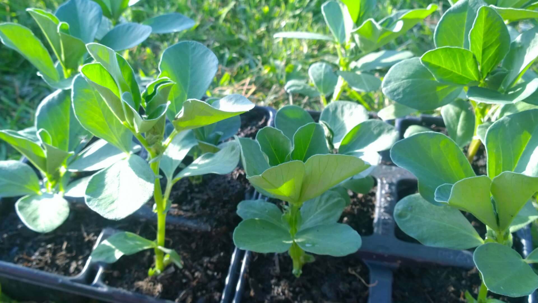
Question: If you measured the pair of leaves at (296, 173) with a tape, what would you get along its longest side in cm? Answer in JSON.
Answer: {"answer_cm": 5.7}

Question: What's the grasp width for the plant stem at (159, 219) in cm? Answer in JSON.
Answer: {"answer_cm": 0.5}

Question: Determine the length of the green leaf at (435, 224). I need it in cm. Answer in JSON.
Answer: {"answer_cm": 5.0}

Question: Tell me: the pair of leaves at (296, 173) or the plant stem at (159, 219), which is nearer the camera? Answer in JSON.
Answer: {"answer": "pair of leaves"}

